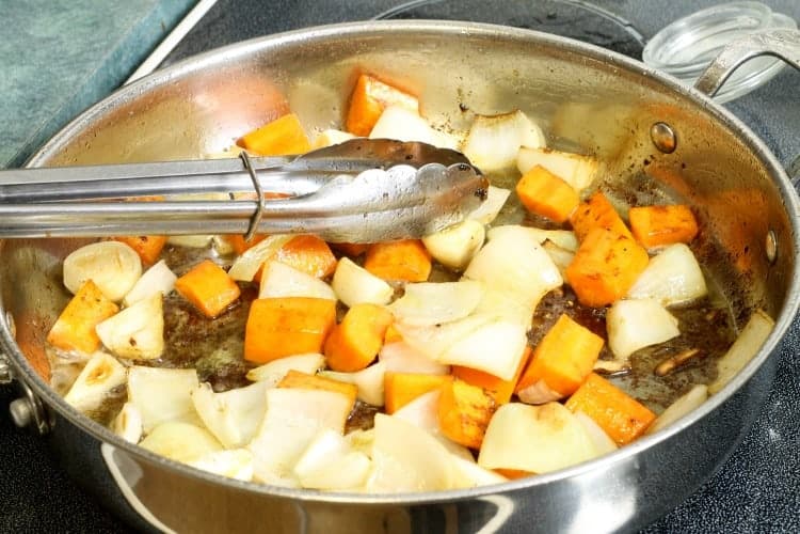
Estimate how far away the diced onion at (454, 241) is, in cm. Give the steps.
Opposite edges: (428, 253), (485, 228)
Actual size ≈ 2.5 cm
Apparent size = √((485 − 428)² + (253 − 228)²) = 62 px
Focal length ≈ 2130 px
Distance from the camera = focal length × actual size / apparent size = 2130 × 2.5 / 62 = 85.9 cm
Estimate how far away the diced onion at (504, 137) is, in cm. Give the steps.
Opposite edges: (462, 143), (546, 143)
Actual size ≈ 3.6 cm
Apparent size = 546 − 462 = 84 px
Distance from the camera = focal length × actual size / apparent size = 2130 × 3.6 / 84 = 91.3 cm
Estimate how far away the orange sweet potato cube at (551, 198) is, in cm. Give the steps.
Opposite edges: (520, 178), (574, 212)
Actual size ≈ 2.7 cm
Apparent size = √((574 − 520)² + (212 − 178)²) = 64 px
Distance from the camera = focal length × actual size / apparent size = 2130 × 2.7 / 64 = 89.9 cm
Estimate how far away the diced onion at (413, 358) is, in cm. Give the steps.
Opposite edges: (380, 363), (445, 365)
Actual size ≈ 2.5 cm
Apparent size = √((445 − 380)² + (365 − 363)²) = 65 px
Distance from the camera = focal length × actual size / apparent size = 2130 × 2.5 / 65 = 81.9 cm
